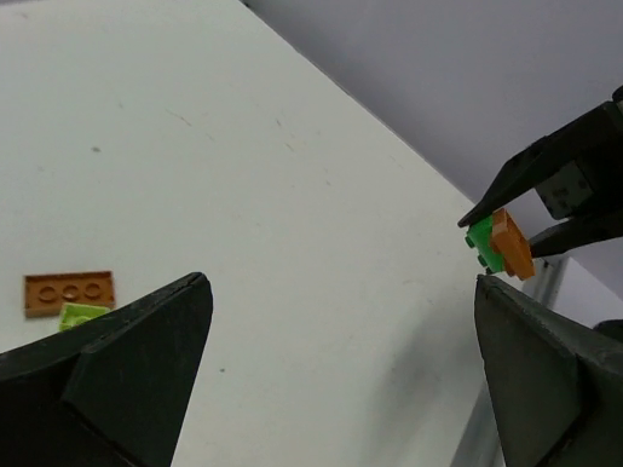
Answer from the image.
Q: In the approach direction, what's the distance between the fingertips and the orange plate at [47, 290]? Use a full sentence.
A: Along the gripper's pointing direction, the orange plate at [47, 290] lies ahead of the fingertips by 4.7 inches.
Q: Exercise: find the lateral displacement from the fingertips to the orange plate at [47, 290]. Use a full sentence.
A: The left-right offset of the orange plate at [47, 290] with respect to the end effector is 9.6 inches to the left.
